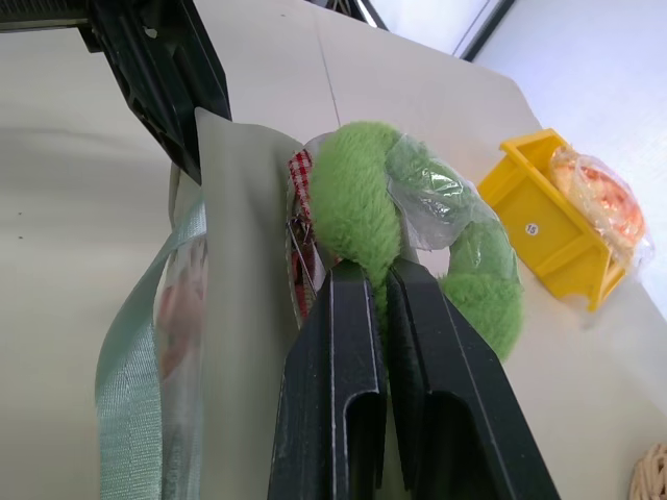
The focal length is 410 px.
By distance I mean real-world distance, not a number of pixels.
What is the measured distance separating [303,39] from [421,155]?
484mm

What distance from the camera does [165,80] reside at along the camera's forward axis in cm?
12.9

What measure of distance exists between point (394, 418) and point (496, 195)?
16.32 inches

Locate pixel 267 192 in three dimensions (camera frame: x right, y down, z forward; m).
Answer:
(-0.018, -0.017, 0.121)

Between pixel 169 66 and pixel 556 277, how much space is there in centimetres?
40.2

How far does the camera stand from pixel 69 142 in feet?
0.913

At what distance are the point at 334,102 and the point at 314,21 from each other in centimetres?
18.4

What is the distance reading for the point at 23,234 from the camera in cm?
23.7

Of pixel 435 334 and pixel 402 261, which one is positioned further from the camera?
pixel 402 261

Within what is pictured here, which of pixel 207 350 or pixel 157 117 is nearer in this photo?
pixel 207 350

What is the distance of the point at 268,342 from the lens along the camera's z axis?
9.8 centimetres

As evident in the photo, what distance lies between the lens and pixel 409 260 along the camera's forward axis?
92 mm

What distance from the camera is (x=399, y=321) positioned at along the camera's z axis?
7.2 cm

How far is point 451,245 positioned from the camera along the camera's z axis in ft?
0.346

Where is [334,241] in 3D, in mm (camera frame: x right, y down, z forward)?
(1, -2, 93)

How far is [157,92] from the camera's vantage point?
5.03 inches

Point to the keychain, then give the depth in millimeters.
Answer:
(361, 213), 91 millimeters

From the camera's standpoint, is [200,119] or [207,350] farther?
[200,119]
